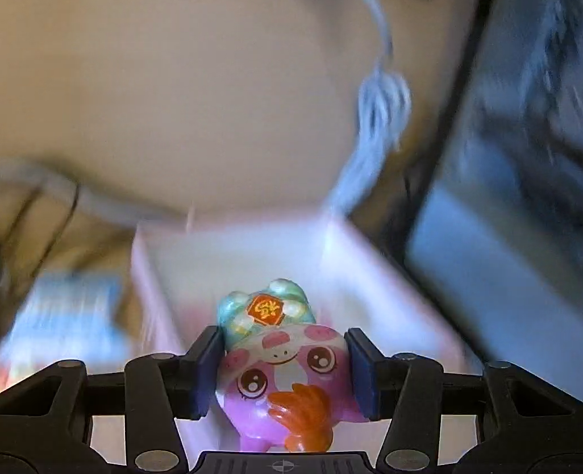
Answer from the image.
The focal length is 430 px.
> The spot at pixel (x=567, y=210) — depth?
30.2cm.
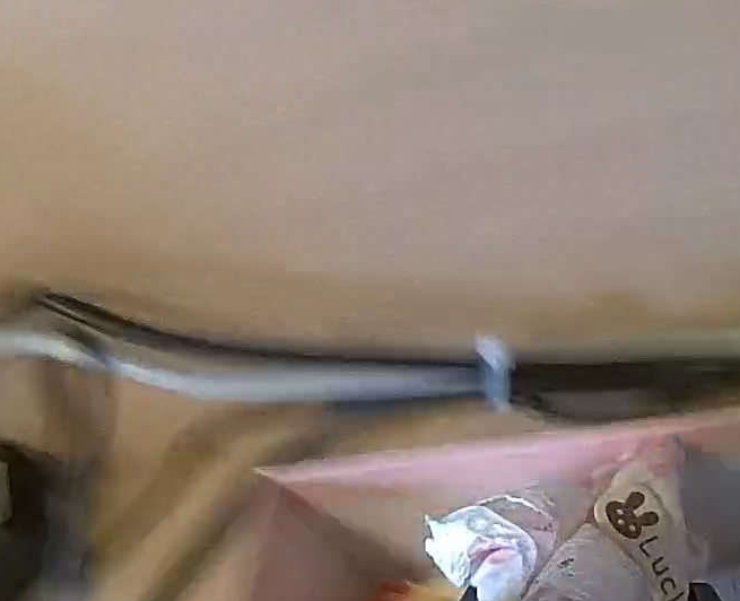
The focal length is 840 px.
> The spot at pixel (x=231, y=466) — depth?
28.9cm.
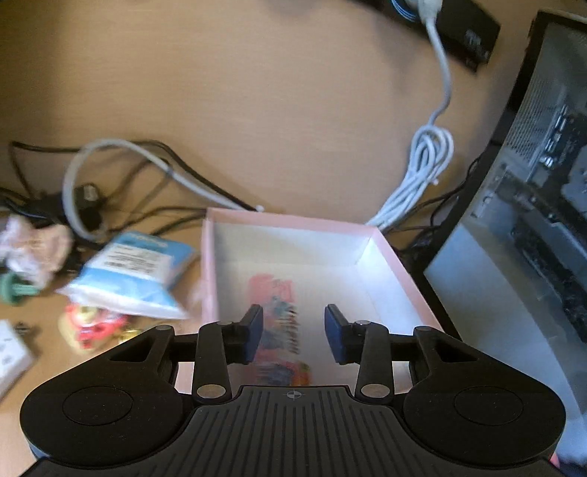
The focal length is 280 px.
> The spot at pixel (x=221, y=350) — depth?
8.1cm.
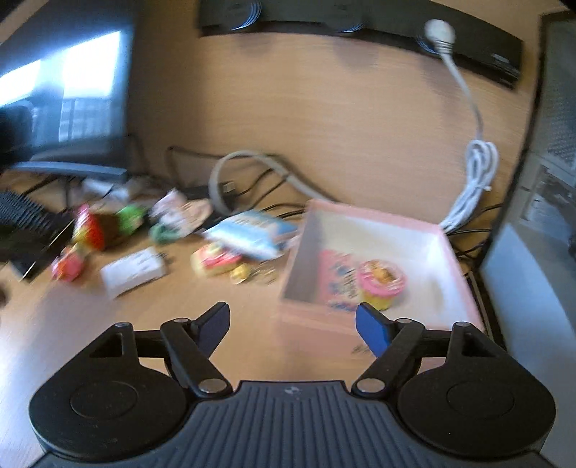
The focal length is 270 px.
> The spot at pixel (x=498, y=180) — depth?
31.6cm.
